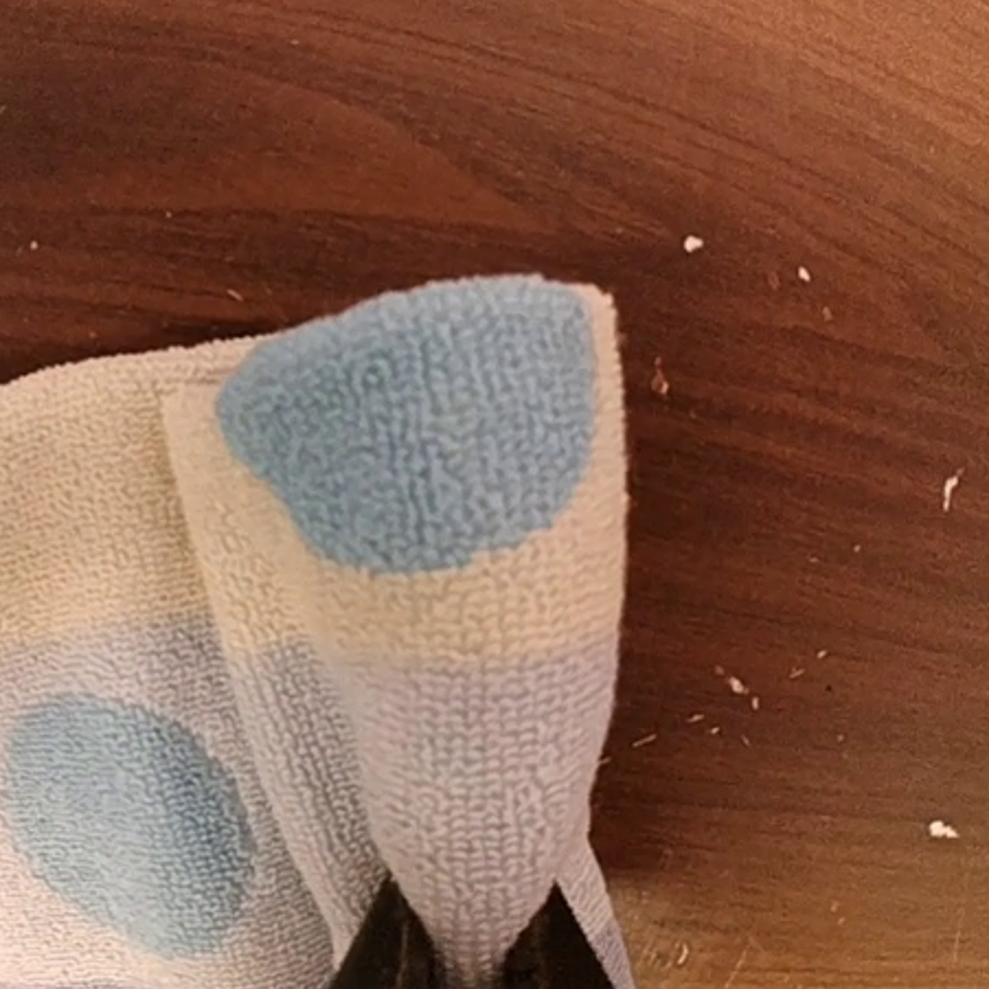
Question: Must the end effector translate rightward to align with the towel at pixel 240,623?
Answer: No.

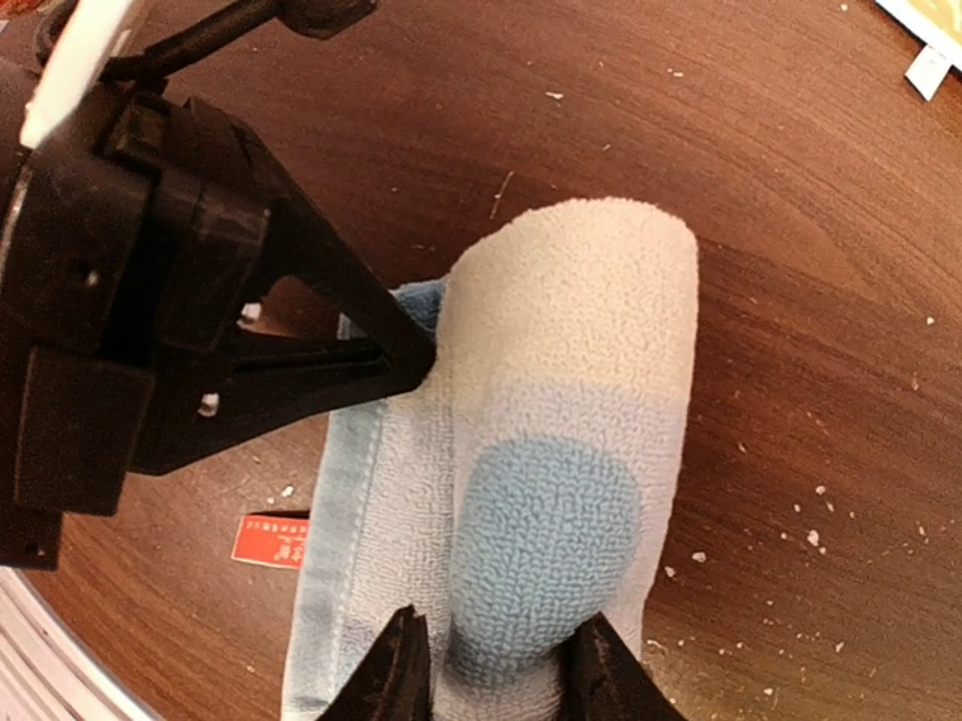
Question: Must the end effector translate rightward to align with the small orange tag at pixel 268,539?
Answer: No.

